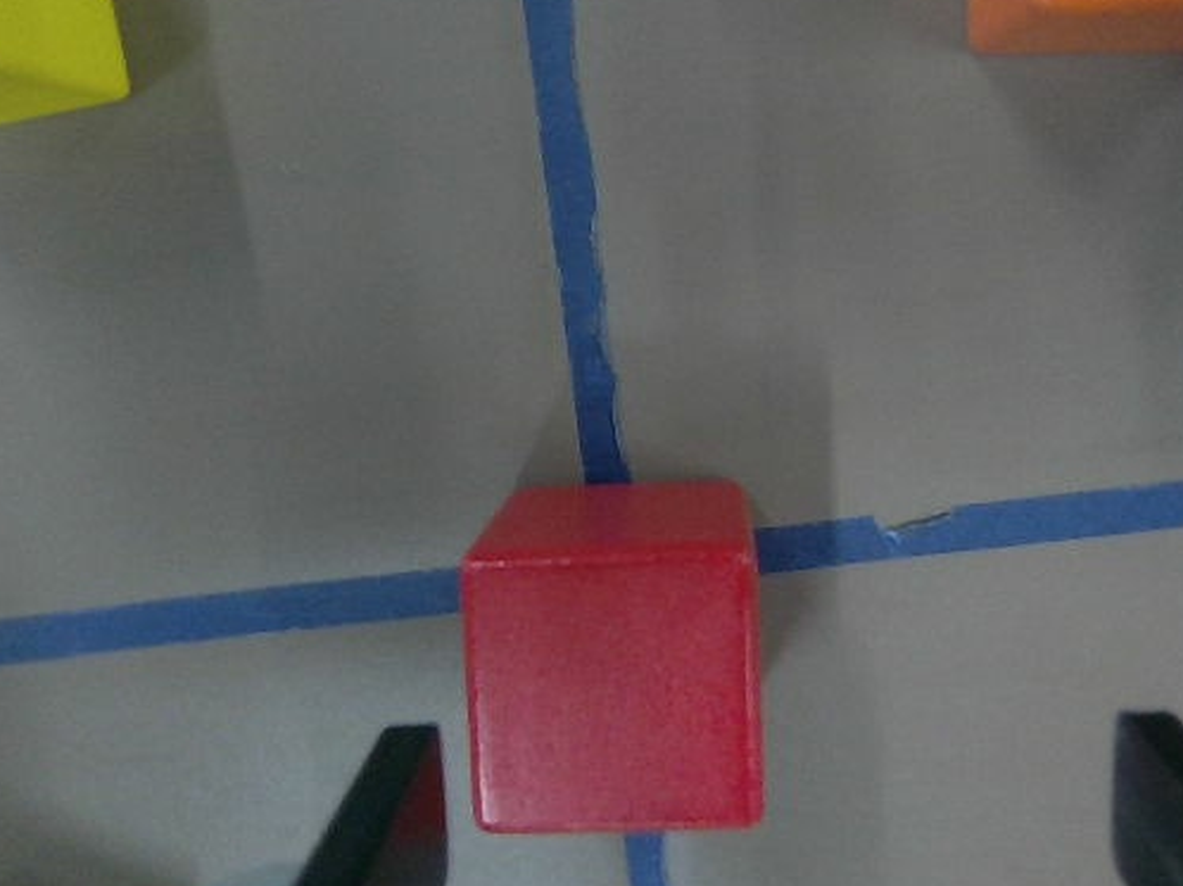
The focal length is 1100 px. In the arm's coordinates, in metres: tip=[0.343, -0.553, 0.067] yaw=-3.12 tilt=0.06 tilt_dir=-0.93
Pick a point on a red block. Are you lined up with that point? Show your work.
Red block: at (606, 595)
Where the gripper would land: (767, 692)
Offset right in the image ~ -0.027 m
Offset up in the image ~ 0.017 m
Image right, in the arm's axes = (cos(yaw), sin(yaw)) = (cos(-3.12), sin(-3.12)) = (-1.000, -0.022)
Image up, in the arm's axes = (-sin(yaw), cos(yaw)) = (0.022, -1.000)
Move = offset right * image right + offset up * image up = -0.027 * (-1.000, -0.022) + 0.017 * (0.022, -1.000) = (0.027, -0.016) m
New position = tip + move = (0.343, -0.553) + (0.027, -0.016) = (0.370, -0.569) m
Distance to move = sqrt(0.027**2 + (-0.016)**2) = 0.031 m
Lined up (within 0.02 m)? 0.031 >= 0.02, so no
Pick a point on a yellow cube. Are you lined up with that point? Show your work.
Yellow cube: at (22, 29)
Where the gripper would land: (767, 692)
Offset right in the image ~ -0.125 m
Offset up in the image ~ 0.113 m
Image right, in the arm's axes = (cos(yaw), sin(yaw)) = (cos(-3.12), sin(-3.12)) = (-1.000, -0.022)
Image up, in the arm's axes = (-sin(yaw), cos(yaw)) = (0.022, -1.000)
Move = offset right * image right + offset up * image up = -0.125 * (-1.000, -0.022) + 0.113 * (0.022, -1.000) = (0.127, -0.110) m
New position = tip + move = (0.343, -0.553) + (0.127, -0.110) = (0.470, -0.663) m
Distance to move = sqrt(0.127**2 + (-0.110)**2) = 0.168 m
Lined up (within 0.02 m)? 0.168 >= 0.02, so no
